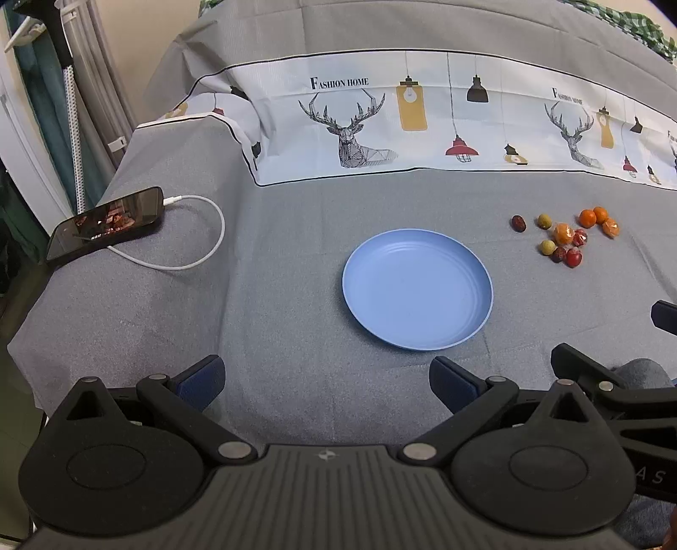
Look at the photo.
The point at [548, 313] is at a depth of 36.1 cm.
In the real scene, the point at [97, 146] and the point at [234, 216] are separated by 58.8 cm, point to point.
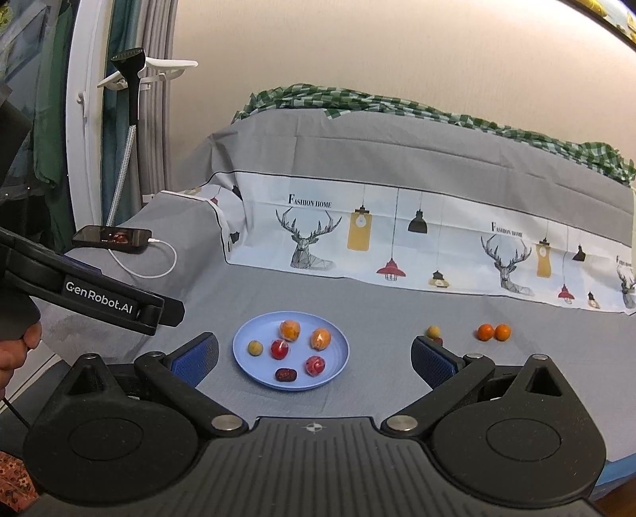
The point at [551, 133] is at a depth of 75.9 cm.
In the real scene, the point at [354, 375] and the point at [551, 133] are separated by 109.4 cm, point to point.
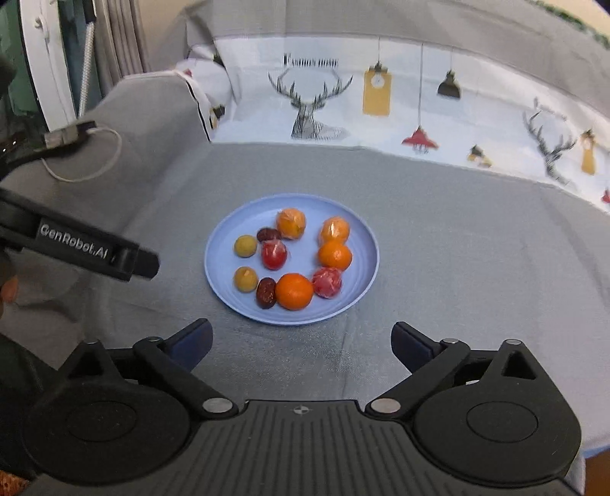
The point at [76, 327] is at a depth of 26.6 cm.
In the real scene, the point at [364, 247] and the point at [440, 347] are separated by 24.2 cm, point to point.
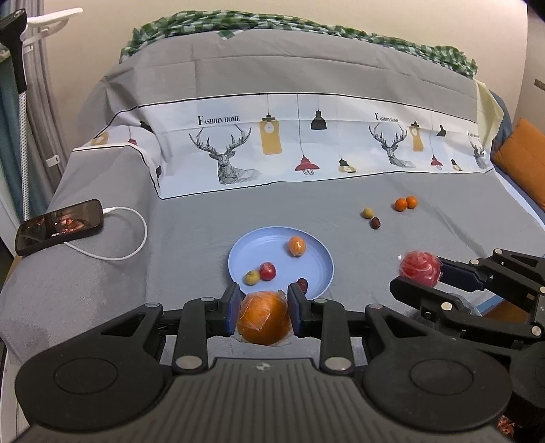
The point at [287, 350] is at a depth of 34.9 cm.
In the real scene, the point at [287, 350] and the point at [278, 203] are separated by 38.3 cm, point to point.
